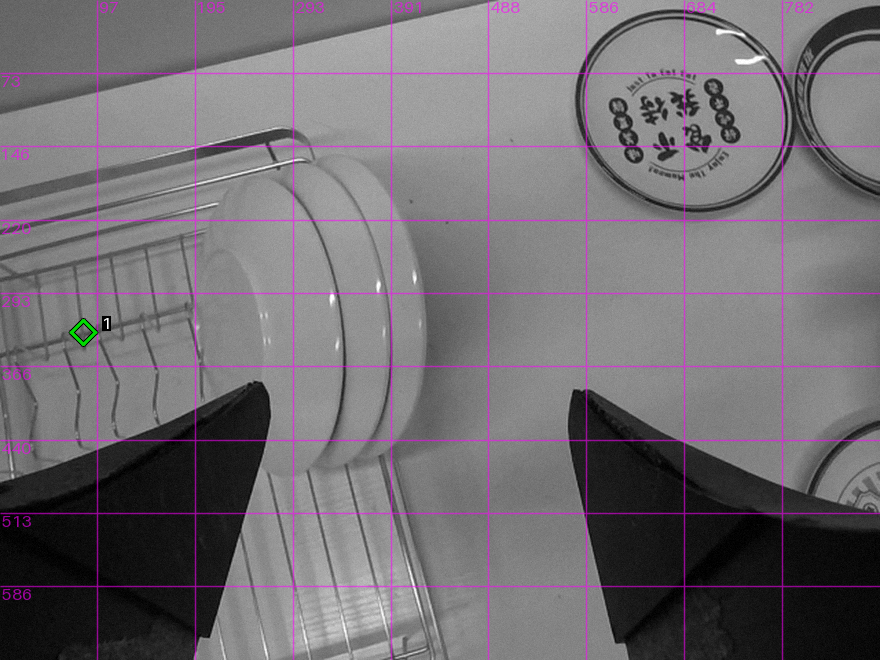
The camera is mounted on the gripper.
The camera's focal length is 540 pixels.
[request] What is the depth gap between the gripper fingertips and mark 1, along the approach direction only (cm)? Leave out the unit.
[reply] 20
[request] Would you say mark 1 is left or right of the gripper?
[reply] left
